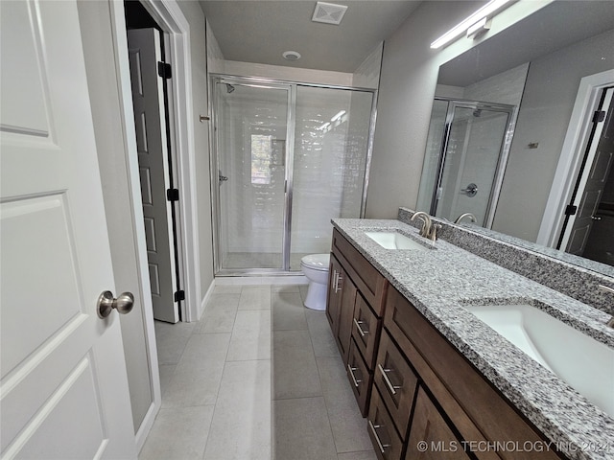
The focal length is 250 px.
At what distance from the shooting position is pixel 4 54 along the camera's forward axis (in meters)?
0.39

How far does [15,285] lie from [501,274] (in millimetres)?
1429

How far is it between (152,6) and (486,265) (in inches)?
81.7

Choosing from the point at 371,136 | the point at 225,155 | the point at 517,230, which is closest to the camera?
the point at 517,230

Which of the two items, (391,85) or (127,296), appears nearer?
(127,296)

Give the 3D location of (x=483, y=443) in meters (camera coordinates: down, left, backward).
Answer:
(0.47, -0.39, -0.55)

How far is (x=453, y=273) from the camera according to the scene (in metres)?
1.00

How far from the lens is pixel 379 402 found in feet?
3.46

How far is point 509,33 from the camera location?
1170mm

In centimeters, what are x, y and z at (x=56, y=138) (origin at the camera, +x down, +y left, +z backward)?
(-18, 51, -50)

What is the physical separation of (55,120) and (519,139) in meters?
1.59

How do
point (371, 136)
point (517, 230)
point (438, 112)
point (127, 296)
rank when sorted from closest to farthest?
1. point (127, 296)
2. point (517, 230)
3. point (438, 112)
4. point (371, 136)

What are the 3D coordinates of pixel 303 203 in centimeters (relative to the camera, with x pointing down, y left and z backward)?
(-37, 5, -347)

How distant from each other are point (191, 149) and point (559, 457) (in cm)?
208

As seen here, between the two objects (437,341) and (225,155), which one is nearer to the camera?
(437,341)

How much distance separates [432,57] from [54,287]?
222 cm

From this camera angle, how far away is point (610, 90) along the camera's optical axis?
0.81 meters

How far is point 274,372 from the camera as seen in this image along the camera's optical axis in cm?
157

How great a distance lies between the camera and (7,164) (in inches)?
15.7

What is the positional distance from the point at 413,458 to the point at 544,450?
51 centimetres

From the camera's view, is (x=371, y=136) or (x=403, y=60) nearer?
(x=403, y=60)

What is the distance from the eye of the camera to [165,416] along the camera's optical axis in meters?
1.27

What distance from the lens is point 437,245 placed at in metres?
1.40
